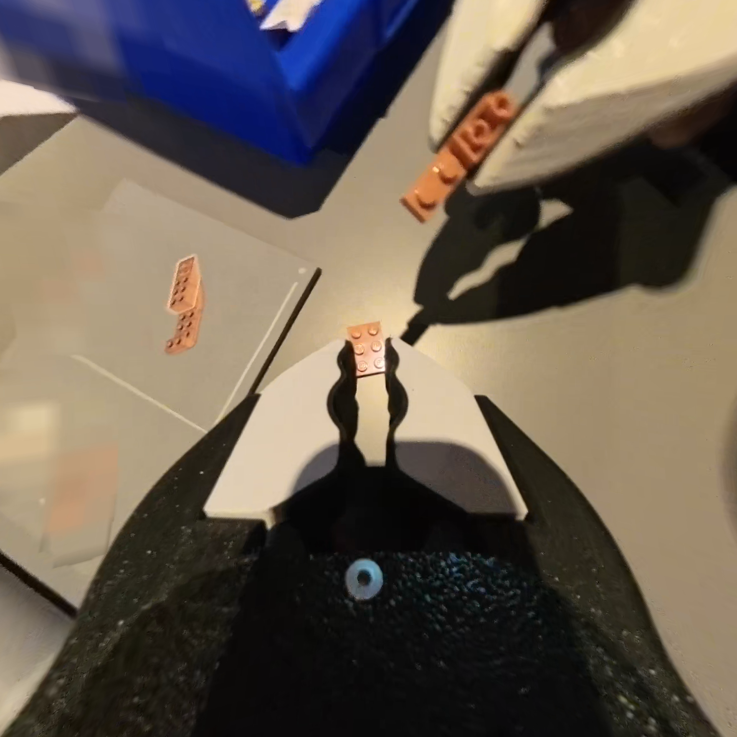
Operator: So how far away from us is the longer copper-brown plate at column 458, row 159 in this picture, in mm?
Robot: 73 mm
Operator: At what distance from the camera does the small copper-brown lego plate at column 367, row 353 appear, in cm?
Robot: 14.5 cm
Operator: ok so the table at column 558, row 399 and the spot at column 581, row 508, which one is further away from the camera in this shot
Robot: The table at column 558, row 399
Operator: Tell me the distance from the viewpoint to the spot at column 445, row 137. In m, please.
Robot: 0.078 m
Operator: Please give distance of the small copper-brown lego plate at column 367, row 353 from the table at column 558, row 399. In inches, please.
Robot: 3.4 in
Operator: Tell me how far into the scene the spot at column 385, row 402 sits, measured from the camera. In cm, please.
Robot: 14.2 cm
